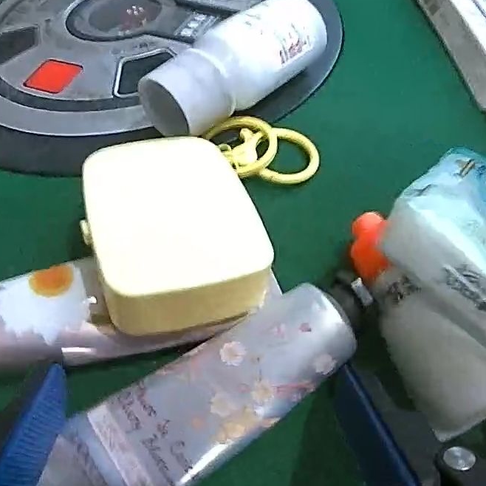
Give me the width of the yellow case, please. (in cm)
4.5 cm

